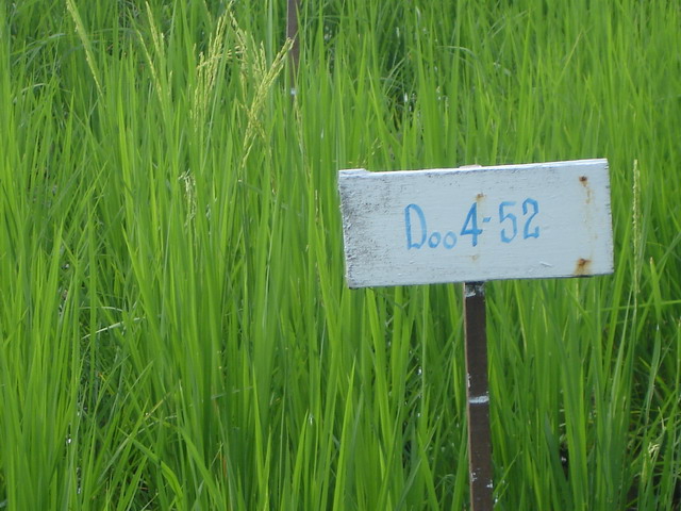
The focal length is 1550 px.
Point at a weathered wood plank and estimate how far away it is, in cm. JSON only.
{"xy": [477, 224], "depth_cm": 137.2}
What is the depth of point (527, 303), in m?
1.694
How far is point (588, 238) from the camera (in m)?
1.386
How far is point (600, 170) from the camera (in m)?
1.375
